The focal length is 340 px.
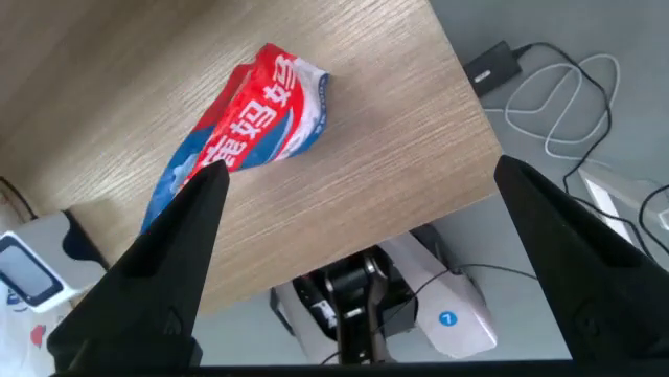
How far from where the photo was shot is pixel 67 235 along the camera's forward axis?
1.209 ft

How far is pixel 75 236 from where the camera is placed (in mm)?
369

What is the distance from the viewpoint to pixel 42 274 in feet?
1.267

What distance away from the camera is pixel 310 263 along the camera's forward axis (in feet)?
1.036

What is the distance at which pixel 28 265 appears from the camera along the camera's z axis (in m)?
0.384

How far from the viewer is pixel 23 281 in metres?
0.393

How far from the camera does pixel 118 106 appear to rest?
1.027 ft
